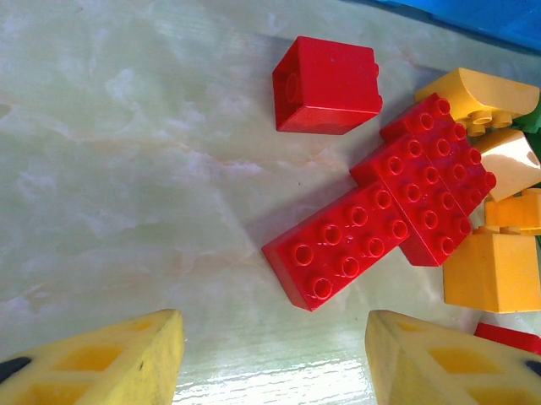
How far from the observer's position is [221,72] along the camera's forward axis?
0.519ft

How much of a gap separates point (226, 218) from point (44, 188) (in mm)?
72

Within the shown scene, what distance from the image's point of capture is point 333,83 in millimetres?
141

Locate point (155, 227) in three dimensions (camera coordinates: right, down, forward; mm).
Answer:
(-48, 11, 138)

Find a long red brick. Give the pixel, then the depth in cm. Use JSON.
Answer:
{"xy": [338, 250], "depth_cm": 14.6}

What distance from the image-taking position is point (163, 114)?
0.15 m

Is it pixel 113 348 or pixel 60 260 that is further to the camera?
pixel 60 260

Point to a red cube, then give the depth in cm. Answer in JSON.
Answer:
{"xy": [328, 84], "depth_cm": 14.1}

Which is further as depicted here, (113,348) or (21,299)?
(21,299)

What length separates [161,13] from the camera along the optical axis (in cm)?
15.2

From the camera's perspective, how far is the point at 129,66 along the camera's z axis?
14.4cm

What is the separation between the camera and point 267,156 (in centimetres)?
16.1

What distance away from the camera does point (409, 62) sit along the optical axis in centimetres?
20.3

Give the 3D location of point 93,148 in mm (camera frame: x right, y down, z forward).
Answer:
(-72, -22, 134)

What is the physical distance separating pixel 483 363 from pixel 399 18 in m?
0.21

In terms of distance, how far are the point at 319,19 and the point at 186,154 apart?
0.357 feet

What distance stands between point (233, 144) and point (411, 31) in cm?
14.2

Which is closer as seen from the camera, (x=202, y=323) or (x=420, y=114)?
(x=202, y=323)

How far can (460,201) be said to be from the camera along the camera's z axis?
173 mm
